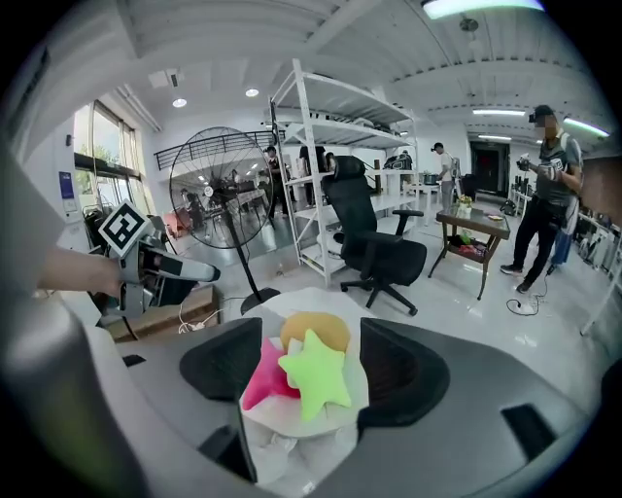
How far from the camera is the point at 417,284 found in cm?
120.4

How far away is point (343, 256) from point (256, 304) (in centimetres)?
89.4

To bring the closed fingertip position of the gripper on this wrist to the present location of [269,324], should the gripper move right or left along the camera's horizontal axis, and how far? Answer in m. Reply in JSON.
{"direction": "left", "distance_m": 0.252}

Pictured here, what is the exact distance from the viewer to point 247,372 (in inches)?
2.76

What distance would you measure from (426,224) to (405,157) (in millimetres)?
1445

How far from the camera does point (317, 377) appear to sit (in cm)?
43.7

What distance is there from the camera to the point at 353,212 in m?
1.015

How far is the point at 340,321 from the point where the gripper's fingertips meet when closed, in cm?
81.9

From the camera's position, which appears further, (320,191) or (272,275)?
(272,275)

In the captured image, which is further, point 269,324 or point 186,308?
point 186,308

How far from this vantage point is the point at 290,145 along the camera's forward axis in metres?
1.364

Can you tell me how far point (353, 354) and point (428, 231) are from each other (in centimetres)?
251.7

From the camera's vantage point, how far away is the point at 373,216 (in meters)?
1.161

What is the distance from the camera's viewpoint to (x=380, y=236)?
68.0cm

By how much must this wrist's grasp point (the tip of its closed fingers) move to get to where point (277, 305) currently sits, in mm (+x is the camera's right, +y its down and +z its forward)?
(-222, 383, 882)

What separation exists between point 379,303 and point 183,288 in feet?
4.191

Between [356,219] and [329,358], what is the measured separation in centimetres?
86.4

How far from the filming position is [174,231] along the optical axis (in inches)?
118.39

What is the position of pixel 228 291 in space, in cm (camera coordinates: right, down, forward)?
(-89.2, 51.7, 146.7)

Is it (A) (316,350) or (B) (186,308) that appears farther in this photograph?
(B) (186,308)

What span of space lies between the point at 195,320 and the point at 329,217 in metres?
1.473

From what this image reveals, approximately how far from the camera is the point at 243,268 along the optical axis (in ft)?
4.989

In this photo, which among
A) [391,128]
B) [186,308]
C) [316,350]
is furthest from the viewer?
[391,128]

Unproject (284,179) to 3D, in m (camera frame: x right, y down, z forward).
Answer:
(-0.269, -0.689, 1.471)

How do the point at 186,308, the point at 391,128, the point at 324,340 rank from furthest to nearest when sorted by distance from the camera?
1. the point at 391,128
2. the point at 186,308
3. the point at 324,340

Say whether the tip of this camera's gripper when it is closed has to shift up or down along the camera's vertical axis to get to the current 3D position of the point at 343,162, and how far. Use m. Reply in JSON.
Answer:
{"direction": "up", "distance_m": 0.615}

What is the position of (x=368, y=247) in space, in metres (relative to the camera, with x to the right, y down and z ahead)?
(0.317, 0.016, 0.757)
